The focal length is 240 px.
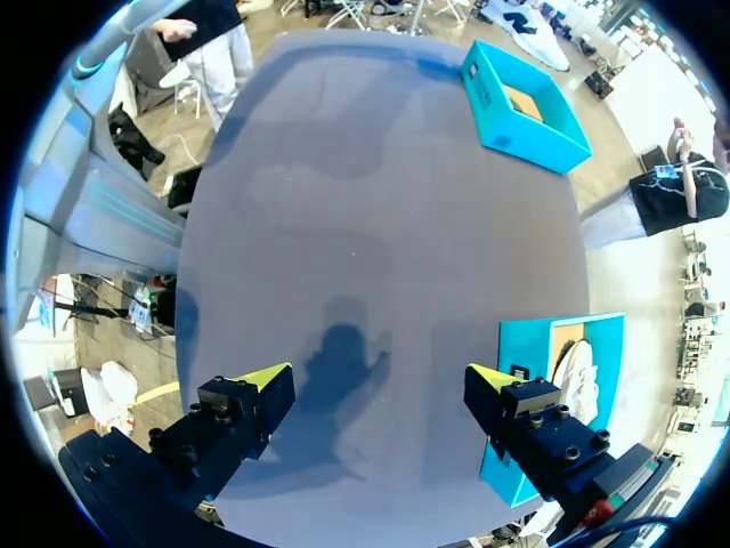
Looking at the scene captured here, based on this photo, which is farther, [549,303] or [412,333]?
[549,303]

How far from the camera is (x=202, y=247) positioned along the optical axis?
369 mm

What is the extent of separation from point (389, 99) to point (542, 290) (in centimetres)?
57.1

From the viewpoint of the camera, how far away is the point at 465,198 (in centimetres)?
44.8

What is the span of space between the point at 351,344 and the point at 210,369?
280 millimetres

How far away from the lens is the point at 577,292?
1.521 feet

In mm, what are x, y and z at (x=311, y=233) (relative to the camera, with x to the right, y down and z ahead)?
(-120, -82, 401)

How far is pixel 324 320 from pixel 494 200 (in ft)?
1.375

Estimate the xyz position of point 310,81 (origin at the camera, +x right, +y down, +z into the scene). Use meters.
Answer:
(-0.184, -0.520, 0.448)

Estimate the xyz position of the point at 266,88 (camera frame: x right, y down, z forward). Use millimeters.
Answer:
(-306, -513, 432)

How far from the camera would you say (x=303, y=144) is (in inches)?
16.56

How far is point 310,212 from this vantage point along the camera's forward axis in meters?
0.405

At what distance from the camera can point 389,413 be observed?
0.377m

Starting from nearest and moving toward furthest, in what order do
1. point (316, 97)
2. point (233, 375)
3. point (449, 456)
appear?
point (233, 375)
point (449, 456)
point (316, 97)

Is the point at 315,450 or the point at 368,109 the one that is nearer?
the point at 315,450

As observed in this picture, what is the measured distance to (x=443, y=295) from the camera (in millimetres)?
416

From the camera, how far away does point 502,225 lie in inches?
17.76

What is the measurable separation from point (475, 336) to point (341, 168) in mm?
405

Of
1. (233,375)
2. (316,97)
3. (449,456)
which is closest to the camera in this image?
(233,375)

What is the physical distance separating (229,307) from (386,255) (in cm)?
29.6

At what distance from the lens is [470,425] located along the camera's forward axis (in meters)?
0.391

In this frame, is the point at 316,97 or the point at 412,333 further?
the point at 316,97

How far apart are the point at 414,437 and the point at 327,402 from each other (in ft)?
0.574
